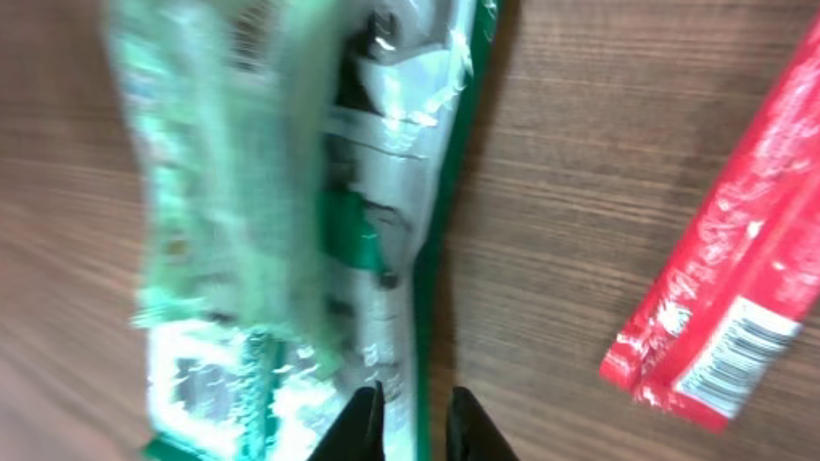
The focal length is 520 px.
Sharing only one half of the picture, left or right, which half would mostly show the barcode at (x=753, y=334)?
right

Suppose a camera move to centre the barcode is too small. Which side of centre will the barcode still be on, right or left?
right

